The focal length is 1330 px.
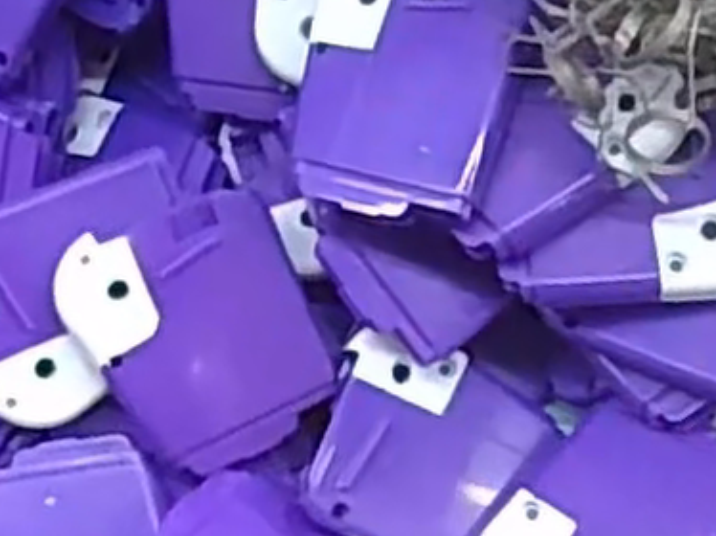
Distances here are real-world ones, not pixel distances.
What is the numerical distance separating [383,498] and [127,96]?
5.37 inches

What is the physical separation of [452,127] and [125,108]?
11.9cm

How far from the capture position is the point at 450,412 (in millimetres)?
335

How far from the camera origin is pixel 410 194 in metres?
0.29

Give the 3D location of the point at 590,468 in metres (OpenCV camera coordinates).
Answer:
(0.056, 0.048, 0.321)

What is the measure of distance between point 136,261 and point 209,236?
0.02 m

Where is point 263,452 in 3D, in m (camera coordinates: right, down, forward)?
(-0.022, 0.044, 0.333)

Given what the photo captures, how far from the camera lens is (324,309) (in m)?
0.34

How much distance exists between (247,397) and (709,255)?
11.5cm

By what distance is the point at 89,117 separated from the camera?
0.38 metres

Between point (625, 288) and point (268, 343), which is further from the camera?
point (268, 343)

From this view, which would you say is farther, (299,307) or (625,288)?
(299,307)

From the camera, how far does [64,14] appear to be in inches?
13.90

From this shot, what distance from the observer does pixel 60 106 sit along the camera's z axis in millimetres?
355

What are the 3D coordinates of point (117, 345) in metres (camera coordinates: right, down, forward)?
(-0.055, 0.017, 0.321)

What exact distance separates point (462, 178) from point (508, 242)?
0.75 inches

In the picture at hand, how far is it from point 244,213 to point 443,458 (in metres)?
0.08

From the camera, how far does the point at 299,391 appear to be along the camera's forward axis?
0.33m

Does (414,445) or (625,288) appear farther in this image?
(414,445)

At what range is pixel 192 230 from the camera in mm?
321

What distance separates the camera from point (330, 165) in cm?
29.8
